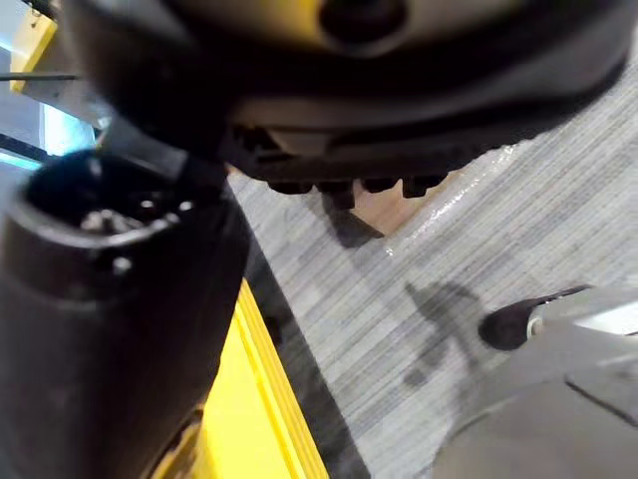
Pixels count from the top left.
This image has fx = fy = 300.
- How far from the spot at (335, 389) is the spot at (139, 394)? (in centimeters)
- Estimated: 68.2cm.
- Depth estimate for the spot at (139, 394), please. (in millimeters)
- Around 45mm.
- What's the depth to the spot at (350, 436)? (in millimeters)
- It's about 622mm away.
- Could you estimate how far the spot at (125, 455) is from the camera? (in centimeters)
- Maybe 4.6cm.
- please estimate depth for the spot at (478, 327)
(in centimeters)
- About 54.6cm.
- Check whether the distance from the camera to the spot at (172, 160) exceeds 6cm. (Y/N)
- N
